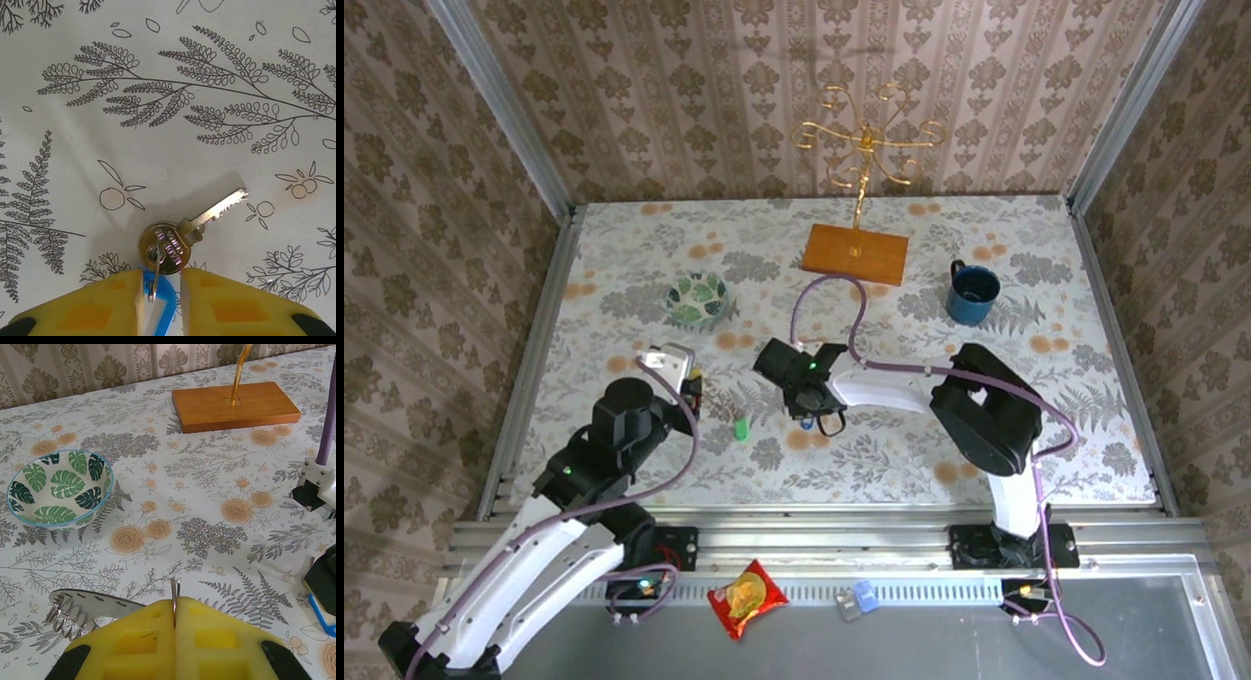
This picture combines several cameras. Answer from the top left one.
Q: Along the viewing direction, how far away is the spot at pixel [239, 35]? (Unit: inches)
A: Maybe 3.9 in.
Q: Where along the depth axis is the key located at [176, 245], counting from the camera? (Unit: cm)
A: 10.2 cm.
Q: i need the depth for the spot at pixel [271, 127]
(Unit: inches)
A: Depth: 4.0 in.
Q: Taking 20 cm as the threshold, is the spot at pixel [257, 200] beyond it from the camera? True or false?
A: False.
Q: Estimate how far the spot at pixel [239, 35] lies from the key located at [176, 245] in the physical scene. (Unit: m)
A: About 0.071 m apart.
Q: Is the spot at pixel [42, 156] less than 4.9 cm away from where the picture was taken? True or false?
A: False.
